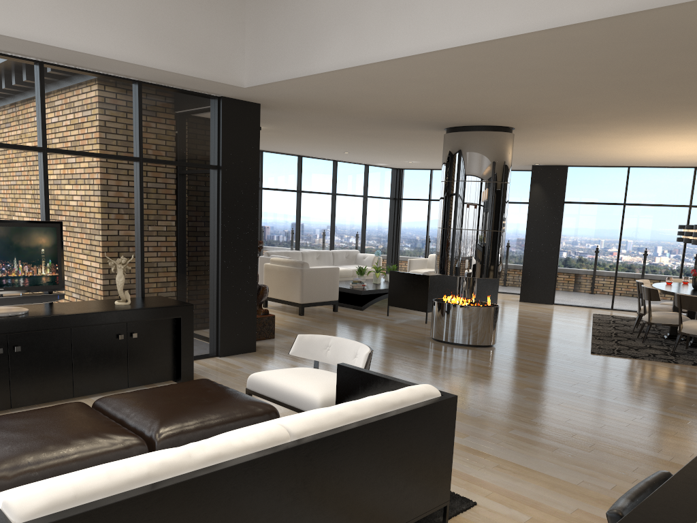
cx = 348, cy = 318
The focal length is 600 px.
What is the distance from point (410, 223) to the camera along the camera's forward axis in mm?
14353

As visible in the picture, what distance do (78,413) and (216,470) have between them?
1631mm

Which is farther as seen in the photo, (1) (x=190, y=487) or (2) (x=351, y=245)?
(2) (x=351, y=245)

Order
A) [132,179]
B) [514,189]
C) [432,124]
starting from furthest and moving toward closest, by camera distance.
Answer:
1. [514,189]
2. [432,124]
3. [132,179]

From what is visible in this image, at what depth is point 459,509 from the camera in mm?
3347

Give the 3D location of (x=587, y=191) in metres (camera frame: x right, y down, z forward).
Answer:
(4.63, -2.47, 11.65)

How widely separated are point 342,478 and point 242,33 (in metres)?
4.63

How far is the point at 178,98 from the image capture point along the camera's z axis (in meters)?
5.90

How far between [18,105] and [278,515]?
4.41 meters

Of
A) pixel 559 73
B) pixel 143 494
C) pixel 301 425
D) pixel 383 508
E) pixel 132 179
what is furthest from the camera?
pixel 132 179

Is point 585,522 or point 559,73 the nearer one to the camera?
point 585,522

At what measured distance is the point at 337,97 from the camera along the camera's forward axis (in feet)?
19.5

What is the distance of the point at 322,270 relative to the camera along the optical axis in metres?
9.66

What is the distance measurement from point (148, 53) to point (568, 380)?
16.5 ft

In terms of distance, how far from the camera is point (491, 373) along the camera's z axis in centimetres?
643

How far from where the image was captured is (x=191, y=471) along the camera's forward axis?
6.48 ft

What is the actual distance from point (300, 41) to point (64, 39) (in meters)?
1.83

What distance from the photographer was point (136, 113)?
561cm

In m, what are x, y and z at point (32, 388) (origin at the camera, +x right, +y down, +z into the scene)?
(-2.46, 0.54, 4.67)

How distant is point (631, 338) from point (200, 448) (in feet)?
26.5

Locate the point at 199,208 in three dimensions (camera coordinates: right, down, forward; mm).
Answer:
(-1546, -1154, 6248)

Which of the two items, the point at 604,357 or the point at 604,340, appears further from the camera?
the point at 604,340

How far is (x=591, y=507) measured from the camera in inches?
137
